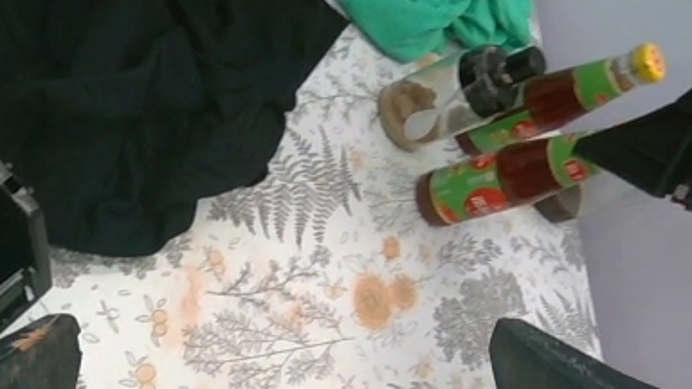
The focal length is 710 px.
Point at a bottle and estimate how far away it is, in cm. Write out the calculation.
Position in the image: (550, 99)
Edges: (551, 73), (568, 121)
Apparent span = sqrt((568 - 551)^2 + (121 - 73)^2) = 51 px
Real span ≈ 4.5 cm
Depth = focal length * real span / apparent span = 710 * 4.5 / 51 = 62.6 cm
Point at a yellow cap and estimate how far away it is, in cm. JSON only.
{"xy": [647, 60], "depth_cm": 56.9}
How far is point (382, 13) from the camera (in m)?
0.620
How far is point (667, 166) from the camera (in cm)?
45.9
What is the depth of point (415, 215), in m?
0.633
